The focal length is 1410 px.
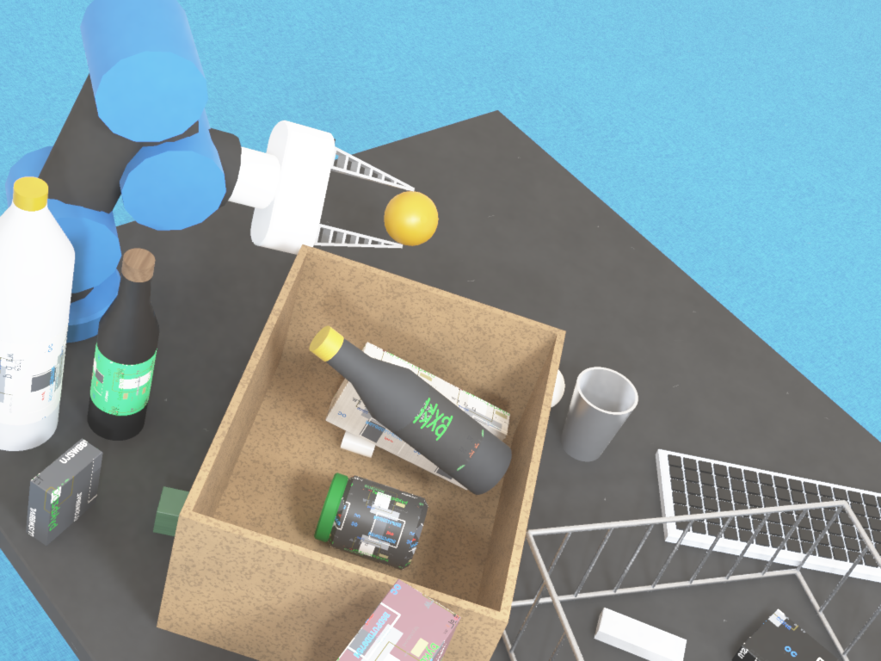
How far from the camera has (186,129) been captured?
4.627ft

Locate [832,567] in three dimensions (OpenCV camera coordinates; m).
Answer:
(0.444, 0.268, 1.594)

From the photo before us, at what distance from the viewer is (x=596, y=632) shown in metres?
1.449

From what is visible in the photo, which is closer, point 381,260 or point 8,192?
point 8,192

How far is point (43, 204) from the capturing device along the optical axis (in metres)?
1.265

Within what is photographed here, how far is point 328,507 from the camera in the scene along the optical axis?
1400 mm

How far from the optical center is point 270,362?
1508 mm

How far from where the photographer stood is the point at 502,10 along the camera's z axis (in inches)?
157.20

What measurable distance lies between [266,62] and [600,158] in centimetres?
87.4

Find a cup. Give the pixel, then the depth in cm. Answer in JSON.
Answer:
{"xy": [592, 422], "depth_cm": 157.8}

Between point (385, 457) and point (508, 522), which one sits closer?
point (508, 522)

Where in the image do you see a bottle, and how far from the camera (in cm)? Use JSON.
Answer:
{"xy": [418, 414], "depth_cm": 136.0}

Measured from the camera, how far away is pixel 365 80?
3563mm

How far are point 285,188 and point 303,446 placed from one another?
0.936 ft

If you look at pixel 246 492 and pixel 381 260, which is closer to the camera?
pixel 246 492

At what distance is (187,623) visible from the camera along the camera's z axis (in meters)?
1.318

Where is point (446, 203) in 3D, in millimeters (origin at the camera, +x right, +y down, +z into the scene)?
(9, -173, 1919)

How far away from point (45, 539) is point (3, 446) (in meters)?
0.127

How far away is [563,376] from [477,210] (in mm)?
313
